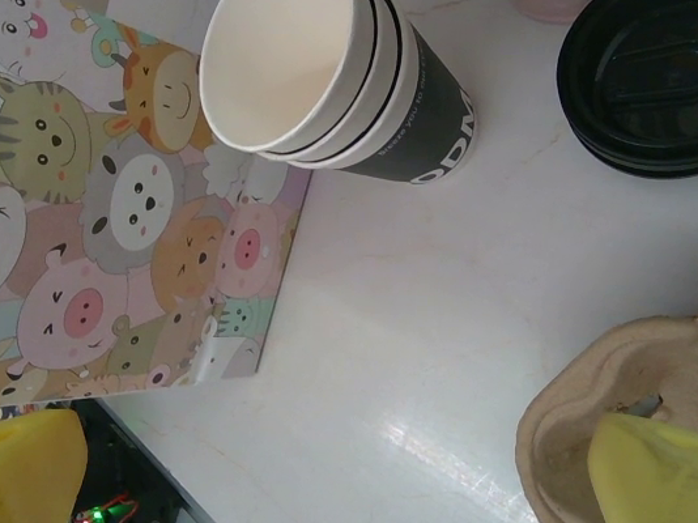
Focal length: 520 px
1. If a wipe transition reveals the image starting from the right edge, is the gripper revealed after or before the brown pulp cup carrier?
After
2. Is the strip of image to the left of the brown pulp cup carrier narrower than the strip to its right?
No
